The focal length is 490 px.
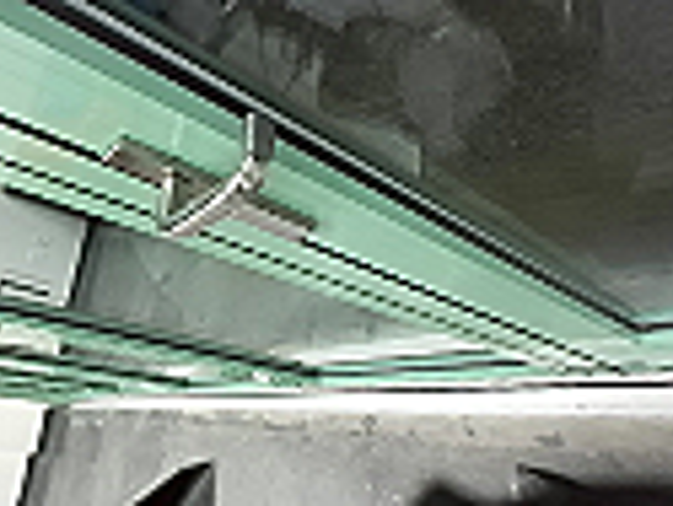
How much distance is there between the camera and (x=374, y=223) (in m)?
0.455

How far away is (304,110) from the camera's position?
1.180 ft

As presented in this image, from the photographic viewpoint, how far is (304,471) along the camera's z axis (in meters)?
1.714

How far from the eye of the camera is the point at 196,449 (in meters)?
2.290

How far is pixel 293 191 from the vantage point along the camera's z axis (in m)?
0.406

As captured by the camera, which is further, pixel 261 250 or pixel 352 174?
pixel 261 250

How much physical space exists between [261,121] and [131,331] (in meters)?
1.002

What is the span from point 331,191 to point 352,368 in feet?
4.180

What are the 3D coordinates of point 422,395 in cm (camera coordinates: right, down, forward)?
(25.0, 41.9, 144.9)

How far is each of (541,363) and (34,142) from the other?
0.966m

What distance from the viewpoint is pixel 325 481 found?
5.331ft

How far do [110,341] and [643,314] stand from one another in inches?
45.16

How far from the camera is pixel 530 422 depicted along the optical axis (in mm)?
1209

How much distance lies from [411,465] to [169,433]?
1.624 m

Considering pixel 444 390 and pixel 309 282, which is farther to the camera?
pixel 444 390

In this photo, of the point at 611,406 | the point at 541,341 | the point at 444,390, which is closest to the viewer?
the point at 541,341

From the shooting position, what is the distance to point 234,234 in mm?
497

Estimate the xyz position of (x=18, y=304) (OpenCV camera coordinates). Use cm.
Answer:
(-67.4, 10.9, 98.6)

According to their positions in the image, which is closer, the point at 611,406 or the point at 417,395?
the point at 611,406

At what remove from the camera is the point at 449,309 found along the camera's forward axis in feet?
2.321

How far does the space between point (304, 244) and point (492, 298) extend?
0.294 metres

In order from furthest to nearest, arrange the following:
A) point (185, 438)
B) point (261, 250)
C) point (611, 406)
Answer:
point (185, 438) → point (611, 406) → point (261, 250)

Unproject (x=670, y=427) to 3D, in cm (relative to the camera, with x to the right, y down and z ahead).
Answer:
(65.8, 34.8, 101.5)
